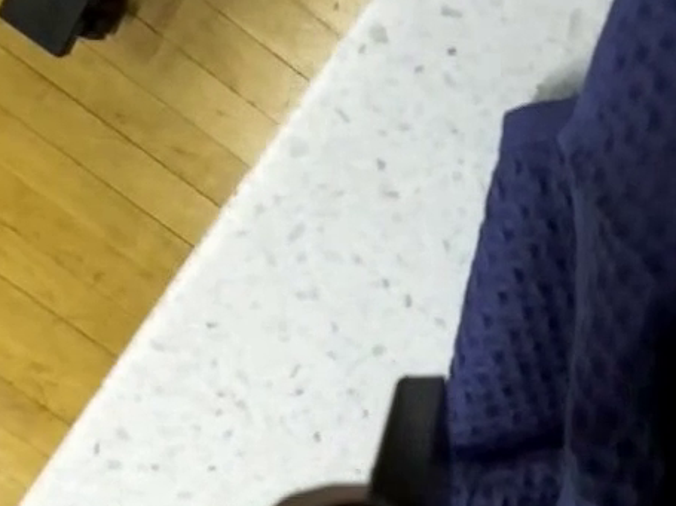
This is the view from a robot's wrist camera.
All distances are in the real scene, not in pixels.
Straight-line distance, point column 519, row 485 to point column 663, row 63?
Answer: 0.08 m.
Straight-line distance, point column 235, row 106 to point column 323, row 209?
Answer: 0.94 m.
Straight-line distance, point column 502, row 368 to point column 2, row 327?
Answer: 1.21 m.
Estimate the distance from the camera to point column 519, row 485.
Answer: 0.19 m.
Give the depth of point column 2, row 327 relative to the camera.
Answer: 1.34 m.
What depth does the camera see point column 502, row 368 at?
Answer: 0.20 m.
